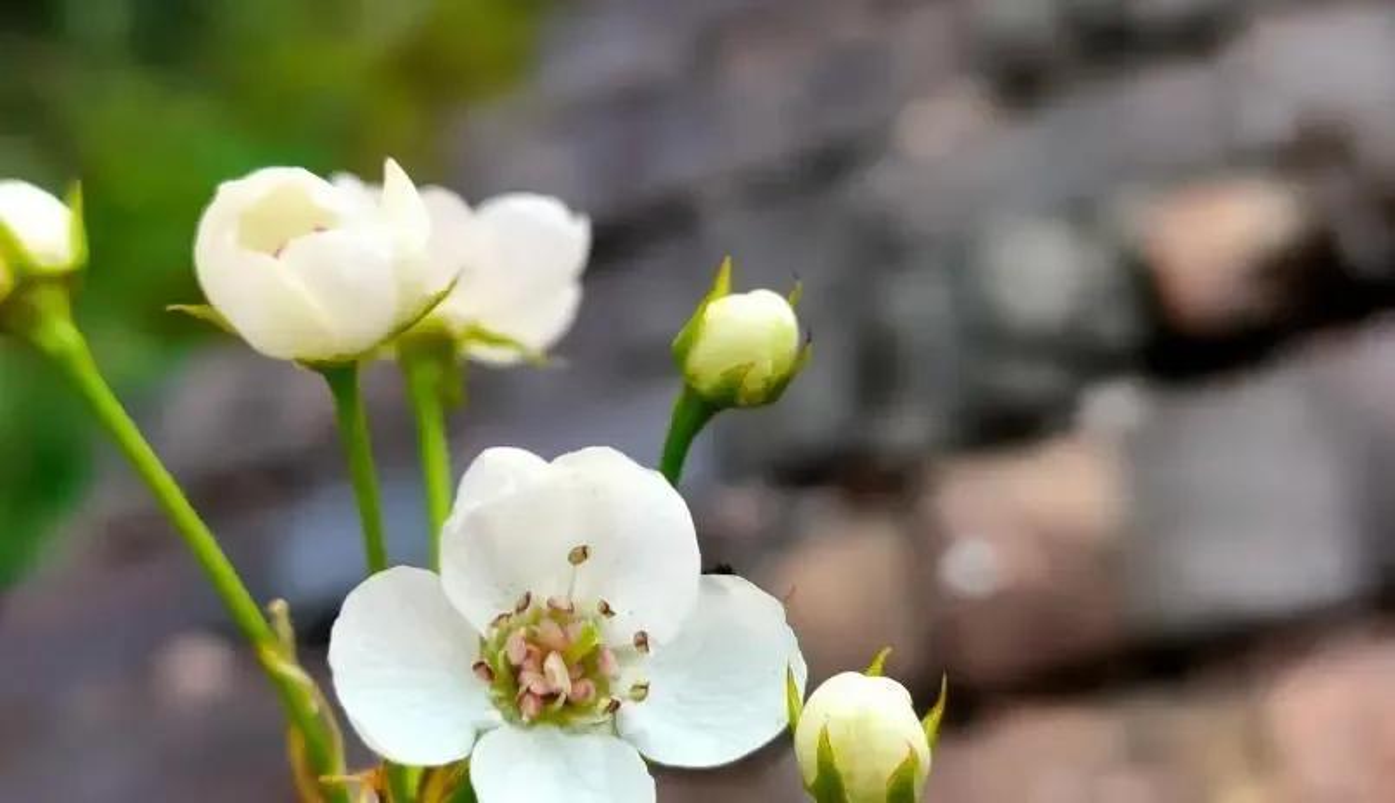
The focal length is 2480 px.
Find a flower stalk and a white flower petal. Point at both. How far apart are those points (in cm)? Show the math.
Flower stalk: at (431, 423), depth: about 16.6 cm
White flower petal: at (409, 668), depth: about 14.7 cm
Gap across the image: about 1.4 cm
Depth gap = 16.6 - 14.7 = 1.9 cm
Straight-line distance = sqrt(gap across the image^2 + depth gap^2) = sqrt(1.4^2 + 1.9^2) = 2.4 cm
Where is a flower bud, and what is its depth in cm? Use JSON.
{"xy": [319, 263], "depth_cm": 14.6}
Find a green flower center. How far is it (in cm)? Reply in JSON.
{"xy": [549, 663], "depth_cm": 14.9}
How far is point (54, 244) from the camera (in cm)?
15.7
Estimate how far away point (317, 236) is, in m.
0.147
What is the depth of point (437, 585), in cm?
14.8
